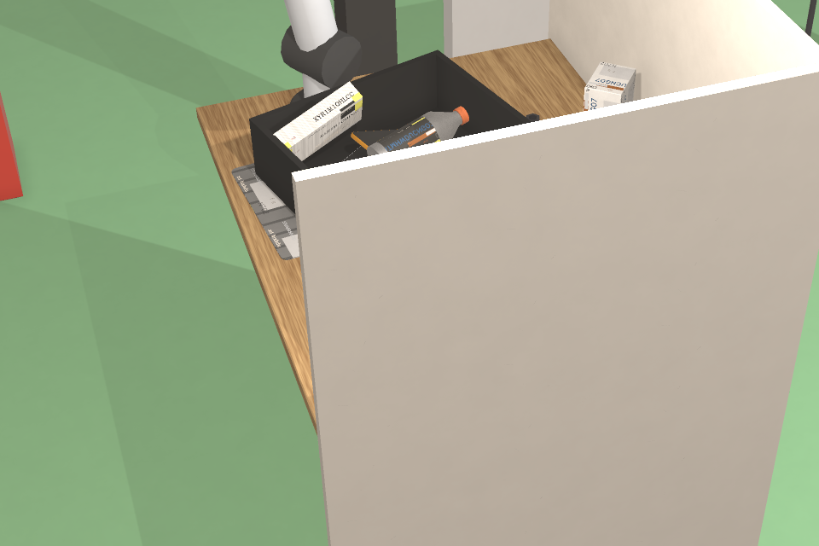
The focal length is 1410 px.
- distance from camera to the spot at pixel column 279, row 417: 11 feet
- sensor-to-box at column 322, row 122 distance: 8 feet
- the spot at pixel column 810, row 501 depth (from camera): 10 feet
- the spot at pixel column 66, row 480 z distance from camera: 11 feet
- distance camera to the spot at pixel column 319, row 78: 8 feet
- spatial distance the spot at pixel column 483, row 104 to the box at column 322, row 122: 1 foot
